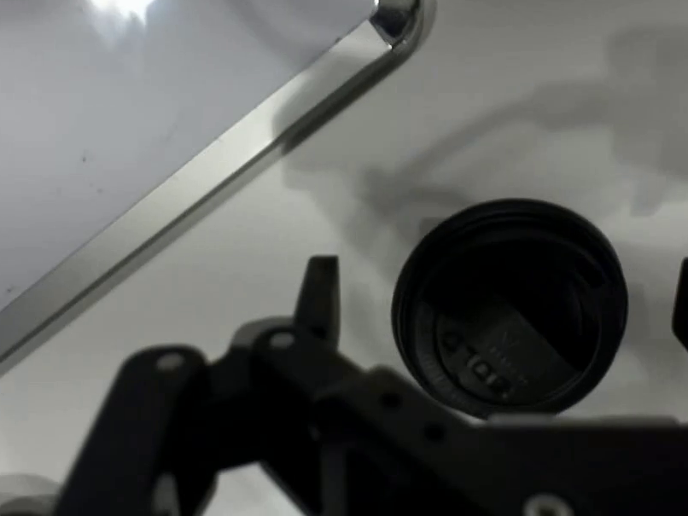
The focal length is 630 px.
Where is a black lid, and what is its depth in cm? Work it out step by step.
Position in the image: (510, 291)
Edge pixels: (393, 315), (626, 299)
Apparent size = √((626 - 393)² + (315 - 299)²) = 234 px
Real size ≈ 7.7 cm
Distance = focal length × real size / apparent size = 630 × 7.7 / 234 = 20.7 cm
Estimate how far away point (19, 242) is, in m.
0.211
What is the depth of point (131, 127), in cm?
20.1
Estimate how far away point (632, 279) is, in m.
0.218
